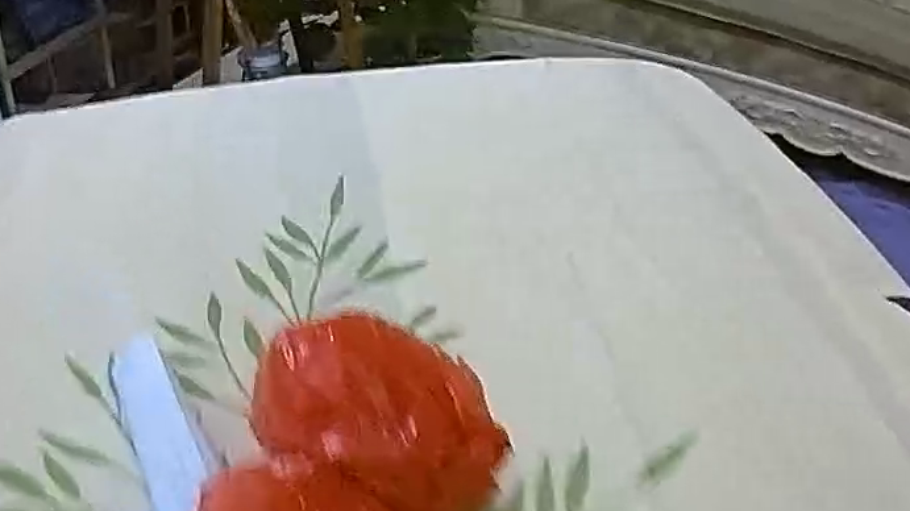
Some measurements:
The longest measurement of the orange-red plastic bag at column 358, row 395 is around 0.051 meters.
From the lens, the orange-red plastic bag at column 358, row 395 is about 0.140 meters away.
